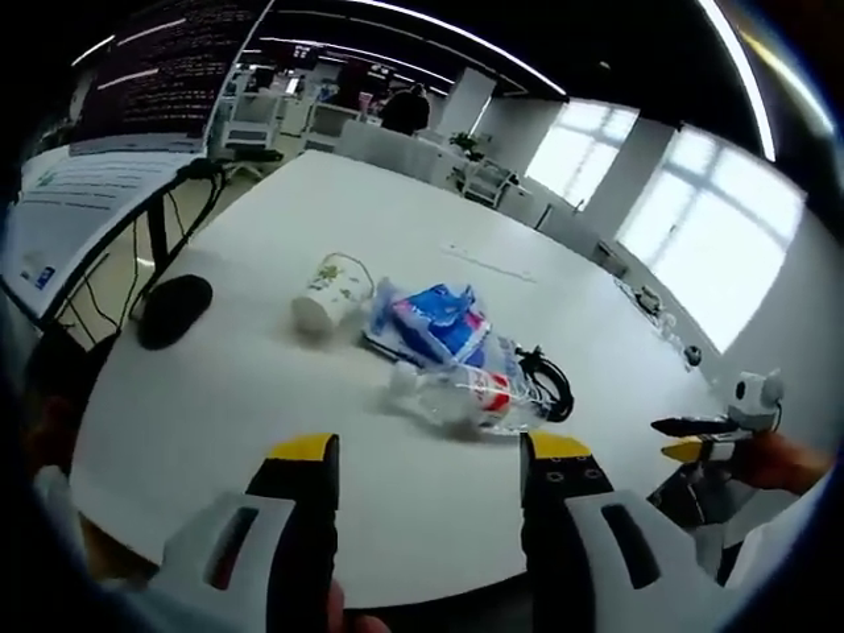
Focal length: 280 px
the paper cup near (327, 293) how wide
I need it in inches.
2.1

